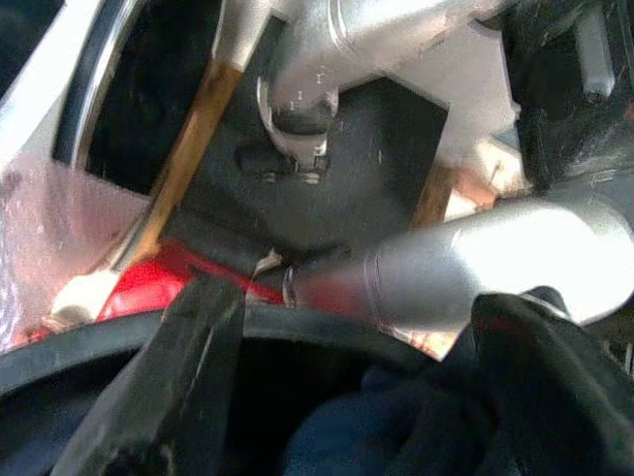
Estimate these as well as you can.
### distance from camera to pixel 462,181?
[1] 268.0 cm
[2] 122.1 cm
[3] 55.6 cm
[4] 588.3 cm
2

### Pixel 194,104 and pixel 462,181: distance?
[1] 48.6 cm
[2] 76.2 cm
2

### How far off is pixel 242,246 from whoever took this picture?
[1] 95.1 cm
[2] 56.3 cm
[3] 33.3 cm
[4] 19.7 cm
1

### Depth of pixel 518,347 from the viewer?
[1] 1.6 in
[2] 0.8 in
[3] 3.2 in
3

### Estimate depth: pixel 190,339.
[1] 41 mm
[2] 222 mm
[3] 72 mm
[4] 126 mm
3

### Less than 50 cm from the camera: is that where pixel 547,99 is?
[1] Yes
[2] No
1

